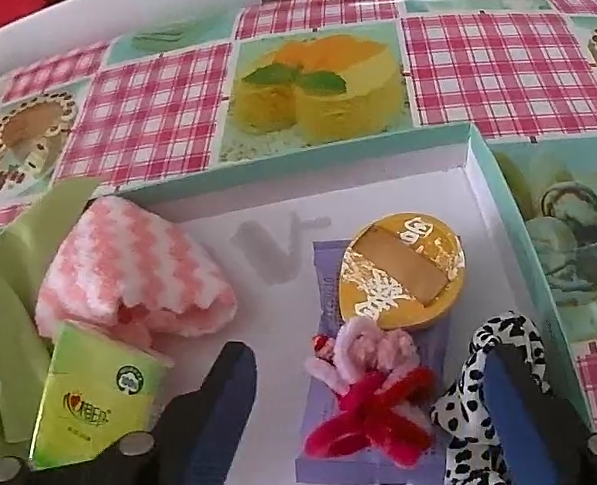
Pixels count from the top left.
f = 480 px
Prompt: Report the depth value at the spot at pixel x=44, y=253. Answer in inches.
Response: 8.2in

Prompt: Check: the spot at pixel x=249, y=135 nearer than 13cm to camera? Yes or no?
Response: no

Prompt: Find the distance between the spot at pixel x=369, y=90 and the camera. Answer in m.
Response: 0.273m

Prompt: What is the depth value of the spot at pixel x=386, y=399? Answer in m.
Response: 0.143m

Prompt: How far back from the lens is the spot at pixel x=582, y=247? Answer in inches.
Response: 7.6in

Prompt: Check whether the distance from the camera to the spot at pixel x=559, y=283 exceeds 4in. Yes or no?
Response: yes

